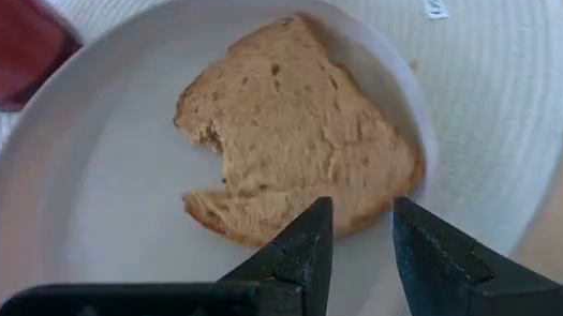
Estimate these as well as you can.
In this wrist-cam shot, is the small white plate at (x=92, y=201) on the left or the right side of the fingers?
Looks like left.
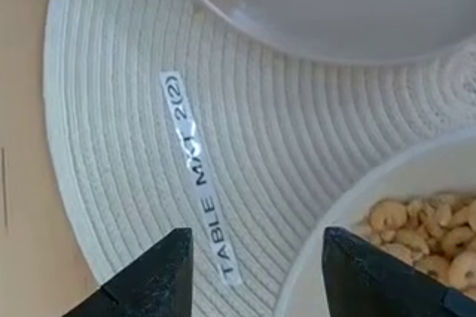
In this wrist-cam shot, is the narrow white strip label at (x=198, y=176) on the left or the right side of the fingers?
Looks like left.
